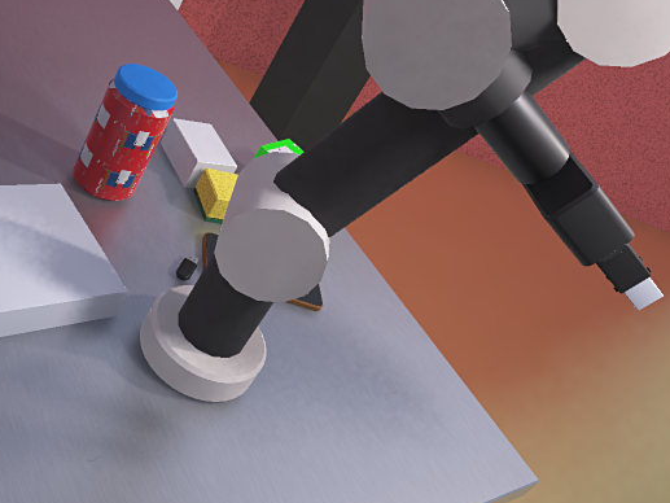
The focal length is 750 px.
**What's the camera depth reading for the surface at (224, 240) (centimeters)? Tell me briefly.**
Close to 58.7 cm.

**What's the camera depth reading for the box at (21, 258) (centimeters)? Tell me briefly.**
Close to 63.7 cm.

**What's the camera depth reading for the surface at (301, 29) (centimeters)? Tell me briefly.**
Close to 260.4 cm.

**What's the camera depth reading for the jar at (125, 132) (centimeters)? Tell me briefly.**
Close to 75.8 cm.

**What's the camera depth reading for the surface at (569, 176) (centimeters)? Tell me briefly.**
Close to 54.6 cm.

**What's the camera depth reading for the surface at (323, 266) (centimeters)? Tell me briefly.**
Close to 59.6 cm.

